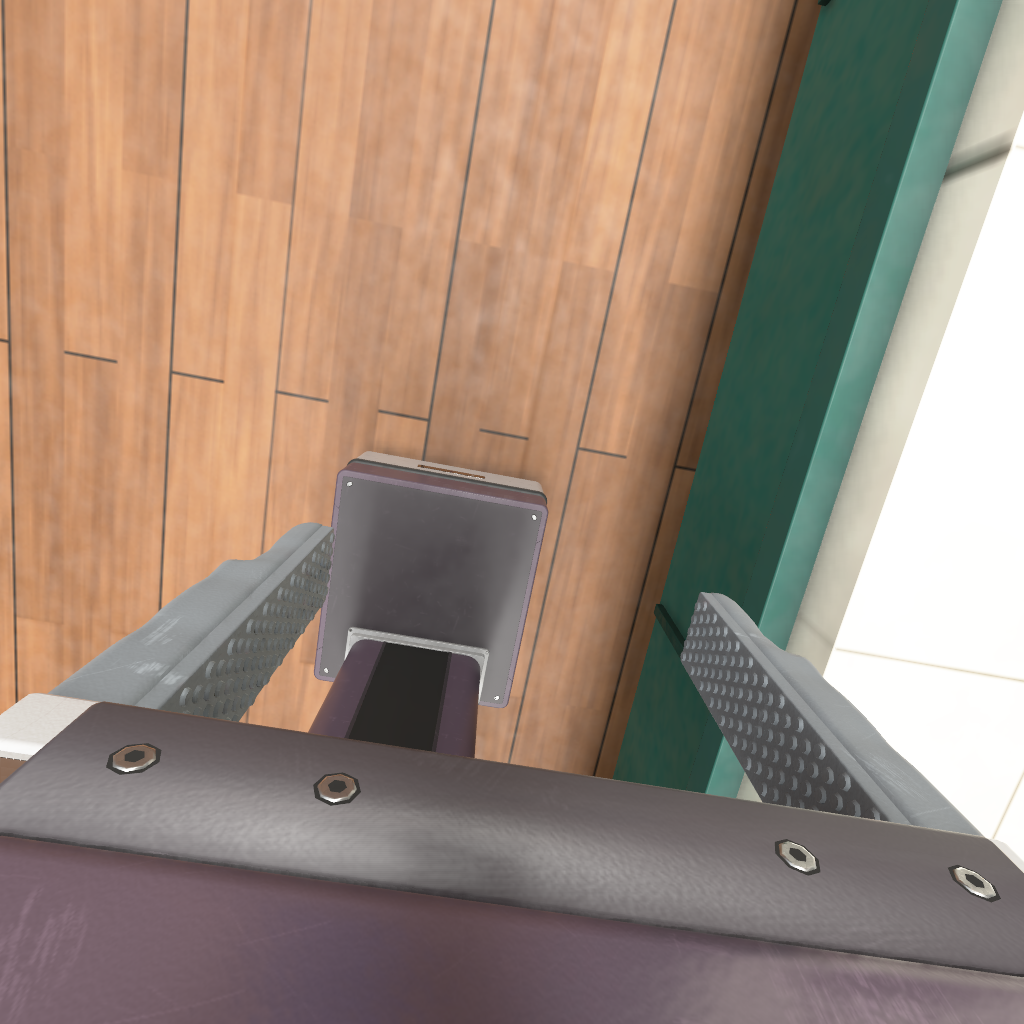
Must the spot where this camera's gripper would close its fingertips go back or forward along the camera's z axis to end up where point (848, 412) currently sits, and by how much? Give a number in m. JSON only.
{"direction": "forward", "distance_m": 0.293}

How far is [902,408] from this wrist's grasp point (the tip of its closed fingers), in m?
0.389

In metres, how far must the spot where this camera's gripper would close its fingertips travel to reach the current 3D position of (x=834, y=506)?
0.410

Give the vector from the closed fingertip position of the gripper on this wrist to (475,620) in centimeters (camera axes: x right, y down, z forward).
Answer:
(-7.1, 18.4, 98.2)

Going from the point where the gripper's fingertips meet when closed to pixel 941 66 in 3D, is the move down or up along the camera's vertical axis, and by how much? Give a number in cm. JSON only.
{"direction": "up", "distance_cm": 33.3}

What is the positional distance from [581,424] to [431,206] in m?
0.533

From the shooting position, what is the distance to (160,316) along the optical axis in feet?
4.084

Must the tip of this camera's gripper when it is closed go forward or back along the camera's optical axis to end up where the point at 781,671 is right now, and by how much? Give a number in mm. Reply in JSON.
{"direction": "back", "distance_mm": 46}

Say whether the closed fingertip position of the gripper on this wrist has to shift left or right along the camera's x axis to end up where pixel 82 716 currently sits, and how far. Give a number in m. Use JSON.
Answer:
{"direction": "left", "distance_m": 0.048}

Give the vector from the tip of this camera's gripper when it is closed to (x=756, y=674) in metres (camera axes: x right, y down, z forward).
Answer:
(0.057, 0.013, -0.042)

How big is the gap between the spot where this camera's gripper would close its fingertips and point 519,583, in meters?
0.971

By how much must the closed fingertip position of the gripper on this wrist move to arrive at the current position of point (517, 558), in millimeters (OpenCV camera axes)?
(10, 62, 951)

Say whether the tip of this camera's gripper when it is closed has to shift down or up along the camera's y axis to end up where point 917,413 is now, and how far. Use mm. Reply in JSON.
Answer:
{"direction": "up", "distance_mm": 94}

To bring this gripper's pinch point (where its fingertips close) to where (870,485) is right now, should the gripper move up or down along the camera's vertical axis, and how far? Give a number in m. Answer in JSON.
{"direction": "up", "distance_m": 0.045}

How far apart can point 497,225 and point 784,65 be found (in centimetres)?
61.5

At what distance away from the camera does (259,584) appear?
0.131 metres

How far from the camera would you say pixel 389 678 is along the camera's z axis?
3.397 ft

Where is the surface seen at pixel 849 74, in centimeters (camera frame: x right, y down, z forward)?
(50.9, -66.0, 91.0)

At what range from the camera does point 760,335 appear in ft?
3.480

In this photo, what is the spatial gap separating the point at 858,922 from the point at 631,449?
1.304 meters
